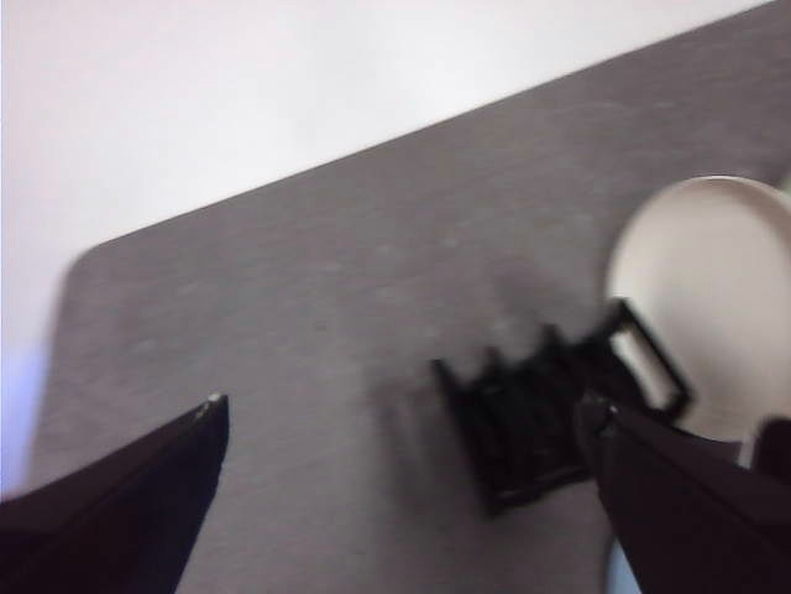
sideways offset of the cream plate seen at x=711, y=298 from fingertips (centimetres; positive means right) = +24.8
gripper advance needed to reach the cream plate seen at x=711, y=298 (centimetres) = 31.3
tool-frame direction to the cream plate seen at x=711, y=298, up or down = down
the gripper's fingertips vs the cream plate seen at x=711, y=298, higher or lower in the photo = lower
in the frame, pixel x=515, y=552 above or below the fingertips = below
